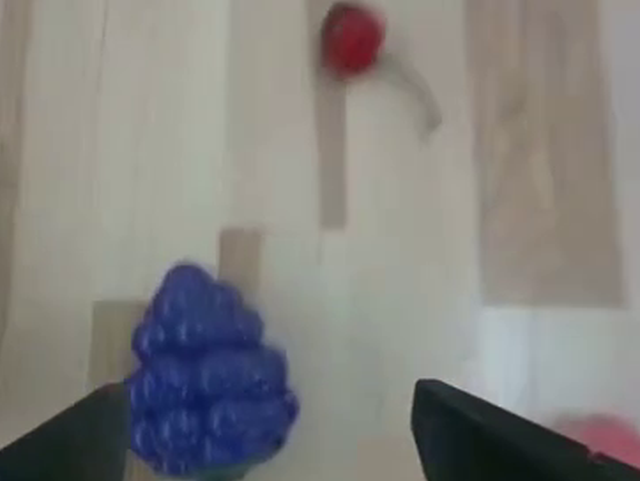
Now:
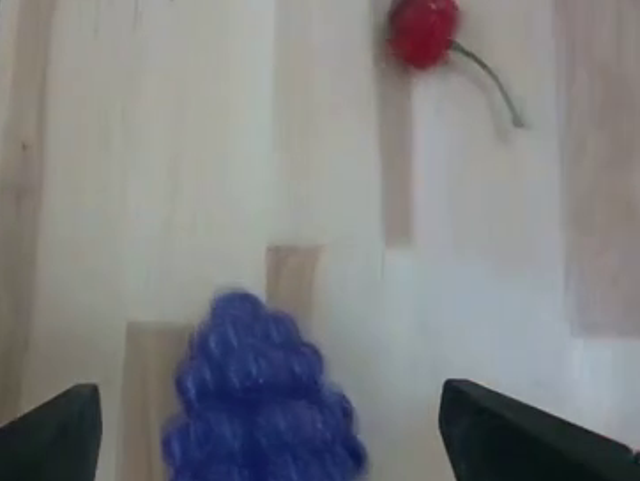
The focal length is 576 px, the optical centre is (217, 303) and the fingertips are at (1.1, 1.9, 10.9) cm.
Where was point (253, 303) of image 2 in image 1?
[202, 274]
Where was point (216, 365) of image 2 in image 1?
[168, 324]
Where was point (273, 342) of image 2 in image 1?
[217, 304]
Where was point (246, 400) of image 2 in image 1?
[193, 353]
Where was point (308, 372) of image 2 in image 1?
[249, 331]
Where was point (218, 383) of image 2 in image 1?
[169, 339]
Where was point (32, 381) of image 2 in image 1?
[8, 360]
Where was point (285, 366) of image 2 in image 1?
[228, 325]
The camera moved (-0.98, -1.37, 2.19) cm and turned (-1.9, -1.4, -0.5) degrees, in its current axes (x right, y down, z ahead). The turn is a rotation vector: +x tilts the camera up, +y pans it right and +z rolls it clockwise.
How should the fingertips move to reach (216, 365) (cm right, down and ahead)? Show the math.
In image 1: (168, 324)
Lens distortion: small
Corrected for the turn = (168, 324) rotated by (1.9, 1.4, 0.5) degrees = (182, 305)
Parallax in y = 305 - 365 = -60 px
Pixels from centre = 305 - 303 = 2 px
Depth = (focal length * move down - pixels from centre * move ahead) / parallax = (576 * (-1.37) - 2 * 2.19) / (-60) = (-789.12 - 4.38) / (-60) = -793.5 / (-60) = 13.2 cm
Right of the camera = (x - centre x) * depth / focal length = (216 - 217) * 13.2 / 576 = 0.0 cm
Down from the camera = (y - centre y) * depth / focal length = (365 - 303) * 13.2 / 576 = 1.4 cm
From the fingertips = (right, down, depth) - fingertips = (0.0, 1.4, 13.2) - (1.1, 1.9, 10.9) = (-1.1, -0.5, 2.3) cm
Between the fingers? no
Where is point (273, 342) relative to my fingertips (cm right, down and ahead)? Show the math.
In image 1: (217, 304)
Lens distortion: small
Corrected for the turn = (217, 304) rotated by (1.9, 1.4, 0.5) degrees = (231, 285)
Parallax in y = 285 - 342 = -57 px
Pixels from centre = 285 - 303 = -18 px
Depth = (focal length * move down - pixels from centre * move ahead) / parallax = (576 * (-1.37) - (-18) * 2.19) / (-57) = (-789.12 - (-39.42)) / (-57) = -749.7 / (-57) = 13.2 cm
Right of the camera = (x - centre x) * depth / focal length = (273 - 217) * 13.2 / 576 = 1.3 cm
Down from the camera = (y - centre y) * depth / focal length = (342 - 303) * 13.2 / 576 = 0.9 cm
From the fingertips = (right, down, depth) - fingertips = (1.3, 0.9, 13.2) - (1.1, 1.9, 10.9) = (0.2, -1.0, 2.3) cm
Between the fingers? no
